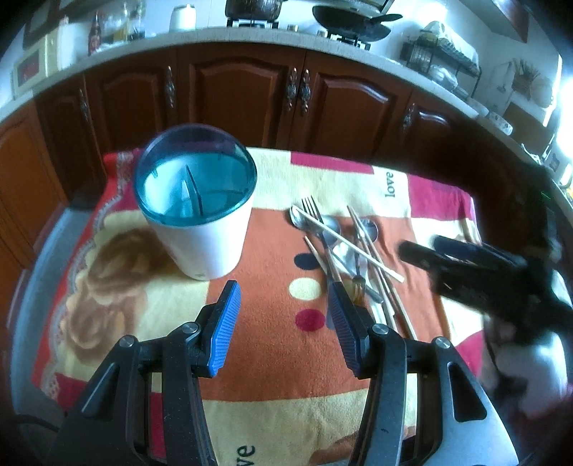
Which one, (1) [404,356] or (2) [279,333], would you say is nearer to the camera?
(1) [404,356]

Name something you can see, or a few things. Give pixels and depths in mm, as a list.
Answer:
- patterned blanket (358, 180): 375 mm
- white utensil holder (200, 236): 174 mm

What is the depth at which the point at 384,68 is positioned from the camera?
1.641 ft

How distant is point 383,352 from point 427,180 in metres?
0.48

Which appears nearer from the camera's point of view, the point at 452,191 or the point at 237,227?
the point at 237,227

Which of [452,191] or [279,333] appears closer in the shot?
[279,333]

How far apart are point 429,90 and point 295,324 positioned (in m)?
0.86

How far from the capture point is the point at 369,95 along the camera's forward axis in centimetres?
59.7

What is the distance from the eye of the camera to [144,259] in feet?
0.82

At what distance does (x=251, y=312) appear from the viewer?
23.6cm

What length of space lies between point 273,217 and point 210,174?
126 mm

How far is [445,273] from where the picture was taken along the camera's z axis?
0.12 meters

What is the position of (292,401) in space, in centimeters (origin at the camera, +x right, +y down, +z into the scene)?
(0.9, 16.7, 17.5)

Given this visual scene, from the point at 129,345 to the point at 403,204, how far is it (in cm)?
44.6

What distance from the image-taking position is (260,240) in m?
0.30

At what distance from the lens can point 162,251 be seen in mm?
265

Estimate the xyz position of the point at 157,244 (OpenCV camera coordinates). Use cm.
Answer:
(-17.4, 1.4, 27.0)

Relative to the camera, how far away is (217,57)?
18.85 inches
